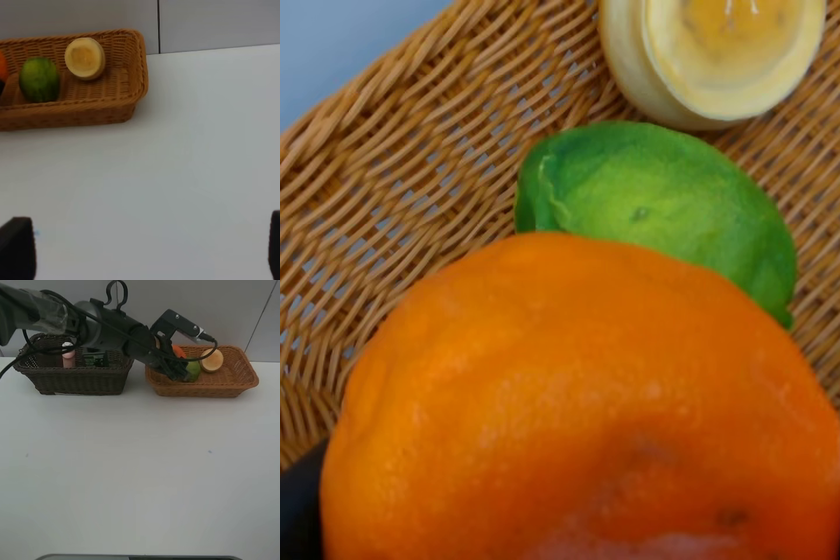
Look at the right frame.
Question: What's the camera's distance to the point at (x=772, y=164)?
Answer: 25.6 cm.

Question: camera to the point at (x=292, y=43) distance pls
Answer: 32.0 cm.

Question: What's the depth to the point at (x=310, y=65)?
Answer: 31.3 cm.

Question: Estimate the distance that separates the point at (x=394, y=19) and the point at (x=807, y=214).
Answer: 19.7 cm.

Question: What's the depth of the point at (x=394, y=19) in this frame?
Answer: 31.7 cm.

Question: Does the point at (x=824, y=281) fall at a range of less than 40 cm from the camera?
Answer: Yes.

